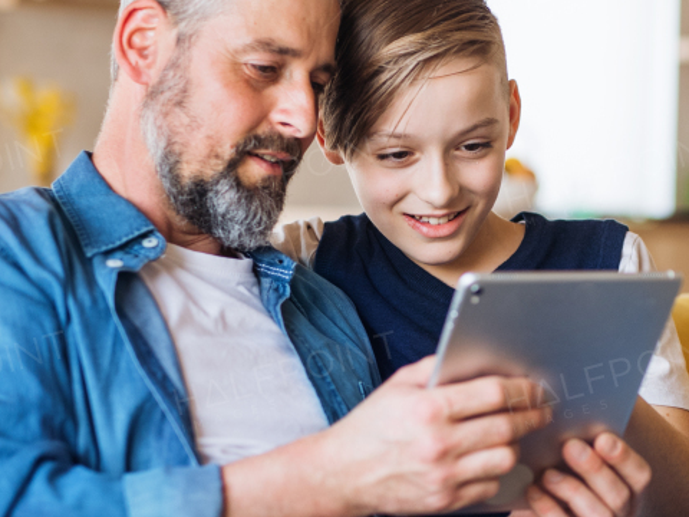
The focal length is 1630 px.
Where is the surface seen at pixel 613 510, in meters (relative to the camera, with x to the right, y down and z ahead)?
(0.23, 0.21, 1.35)

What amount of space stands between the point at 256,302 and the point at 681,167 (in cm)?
566

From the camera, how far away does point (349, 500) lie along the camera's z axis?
128cm

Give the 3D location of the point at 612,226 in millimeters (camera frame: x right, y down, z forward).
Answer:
(295, -36, 1775)

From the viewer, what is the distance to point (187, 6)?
158cm

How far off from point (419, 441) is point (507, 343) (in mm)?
99

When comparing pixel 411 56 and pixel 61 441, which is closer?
pixel 61 441

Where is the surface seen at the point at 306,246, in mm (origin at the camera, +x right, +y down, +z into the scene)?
(-42, -13, 1833)

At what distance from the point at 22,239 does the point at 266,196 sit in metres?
0.24

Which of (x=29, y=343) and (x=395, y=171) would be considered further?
(x=395, y=171)

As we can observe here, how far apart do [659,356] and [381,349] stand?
0.95 feet

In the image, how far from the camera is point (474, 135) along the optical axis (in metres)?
1.66

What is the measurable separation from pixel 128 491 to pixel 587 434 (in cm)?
38

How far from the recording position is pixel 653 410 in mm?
1560

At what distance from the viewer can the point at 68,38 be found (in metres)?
5.79

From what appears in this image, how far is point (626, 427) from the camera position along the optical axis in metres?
1.42

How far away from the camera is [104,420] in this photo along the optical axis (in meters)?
1.38

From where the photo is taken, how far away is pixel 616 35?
6.90m

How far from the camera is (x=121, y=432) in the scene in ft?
4.52

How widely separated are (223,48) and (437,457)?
513mm

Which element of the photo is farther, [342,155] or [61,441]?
[342,155]
